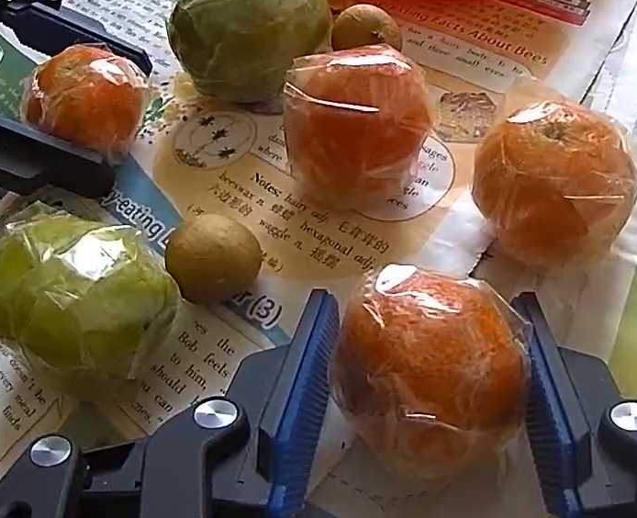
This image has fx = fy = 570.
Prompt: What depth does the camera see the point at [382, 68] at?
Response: roughly 5.1 in

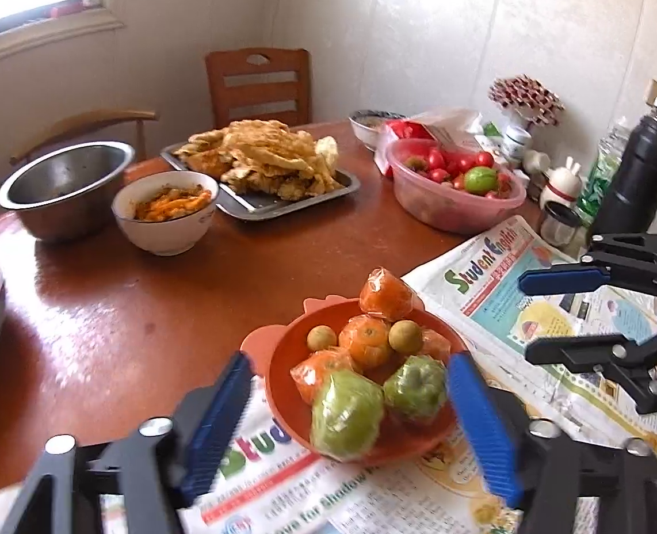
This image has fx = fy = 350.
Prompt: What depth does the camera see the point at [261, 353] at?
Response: roughly 9.3 in

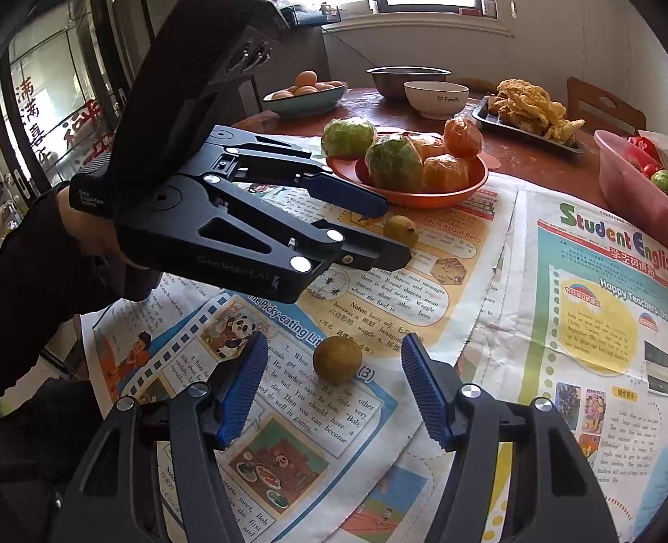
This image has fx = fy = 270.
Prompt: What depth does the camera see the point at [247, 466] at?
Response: roughly 4.0 in

